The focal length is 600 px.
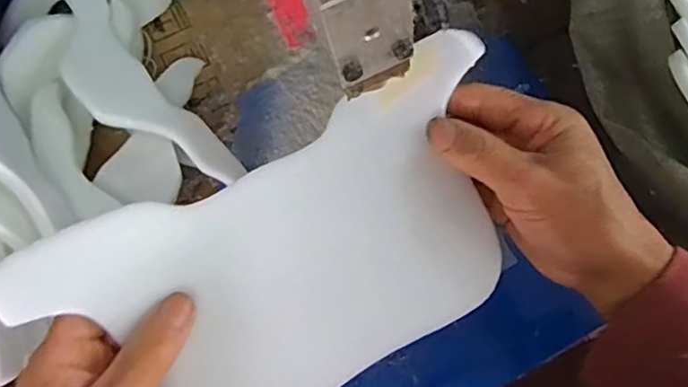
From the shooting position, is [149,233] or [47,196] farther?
[47,196]

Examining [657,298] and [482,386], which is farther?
[482,386]

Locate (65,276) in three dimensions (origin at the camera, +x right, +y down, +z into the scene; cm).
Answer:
(-12.8, 3.8, 28.6)

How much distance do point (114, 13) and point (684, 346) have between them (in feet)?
1.58

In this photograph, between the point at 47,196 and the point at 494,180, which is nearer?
the point at 494,180

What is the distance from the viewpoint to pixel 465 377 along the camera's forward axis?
0.47 meters

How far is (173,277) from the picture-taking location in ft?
0.99

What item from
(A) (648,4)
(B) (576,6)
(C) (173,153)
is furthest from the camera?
(C) (173,153)

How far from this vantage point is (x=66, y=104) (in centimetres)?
50.5

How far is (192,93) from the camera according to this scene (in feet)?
1.83

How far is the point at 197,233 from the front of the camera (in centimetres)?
30.6

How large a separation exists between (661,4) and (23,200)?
17.38 inches

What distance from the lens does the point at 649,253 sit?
282 mm

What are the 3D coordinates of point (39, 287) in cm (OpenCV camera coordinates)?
(-13.8, 4.3, 28.2)

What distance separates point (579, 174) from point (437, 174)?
0.242 ft

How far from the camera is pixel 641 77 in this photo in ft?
1.28

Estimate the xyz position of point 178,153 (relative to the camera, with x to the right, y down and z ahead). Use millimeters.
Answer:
(-136, -32, 511)

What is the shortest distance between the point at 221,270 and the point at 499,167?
0.493ft

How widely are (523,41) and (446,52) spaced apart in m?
0.26

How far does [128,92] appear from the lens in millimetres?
491

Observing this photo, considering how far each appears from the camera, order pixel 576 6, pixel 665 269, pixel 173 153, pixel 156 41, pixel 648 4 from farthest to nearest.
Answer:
1. pixel 156 41
2. pixel 173 153
3. pixel 576 6
4. pixel 648 4
5. pixel 665 269

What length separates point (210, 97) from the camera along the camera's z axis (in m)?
0.56

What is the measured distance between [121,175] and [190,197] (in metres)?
0.06
